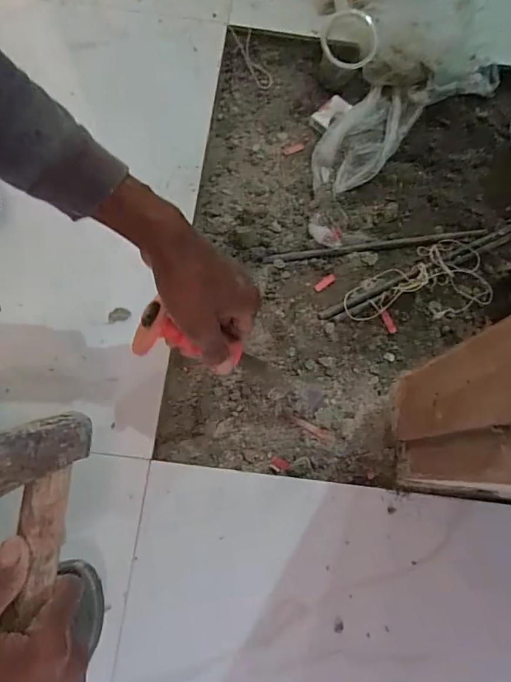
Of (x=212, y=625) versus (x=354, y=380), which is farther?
(x=354, y=380)

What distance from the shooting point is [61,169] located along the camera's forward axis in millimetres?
293

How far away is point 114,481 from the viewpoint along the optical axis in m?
0.473

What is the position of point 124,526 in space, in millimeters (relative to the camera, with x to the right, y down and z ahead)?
(-134, 190, 464)

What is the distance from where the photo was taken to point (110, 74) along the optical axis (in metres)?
0.609

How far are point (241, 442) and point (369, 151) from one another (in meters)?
0.413

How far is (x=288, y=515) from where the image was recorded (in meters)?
0.470

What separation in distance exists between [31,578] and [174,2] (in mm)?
731

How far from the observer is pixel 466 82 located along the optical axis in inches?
24.20

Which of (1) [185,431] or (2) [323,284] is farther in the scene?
(2) [323,284]

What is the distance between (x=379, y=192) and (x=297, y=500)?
40.4 cm

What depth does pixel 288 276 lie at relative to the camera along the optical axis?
57.2 cm

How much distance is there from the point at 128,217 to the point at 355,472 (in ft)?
1.182

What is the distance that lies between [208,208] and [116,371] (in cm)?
23.9

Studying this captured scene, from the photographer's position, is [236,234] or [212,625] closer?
[212,625]

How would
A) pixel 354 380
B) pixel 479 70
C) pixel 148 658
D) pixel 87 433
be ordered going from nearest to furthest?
pixel 87 433
pixel 148 658
pixel 354 380
pixel 479 70

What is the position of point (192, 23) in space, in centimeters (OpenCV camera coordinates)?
(-8.8, -44.5, 63.6)

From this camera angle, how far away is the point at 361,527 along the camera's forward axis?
0.470 metres

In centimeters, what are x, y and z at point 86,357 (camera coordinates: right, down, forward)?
(-19.1, 1.8, 51.2)

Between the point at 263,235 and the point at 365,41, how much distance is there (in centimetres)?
30.0

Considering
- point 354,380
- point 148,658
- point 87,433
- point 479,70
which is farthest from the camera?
point 479,70

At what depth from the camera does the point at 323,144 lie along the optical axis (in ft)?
1.993

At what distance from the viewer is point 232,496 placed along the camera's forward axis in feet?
1.557
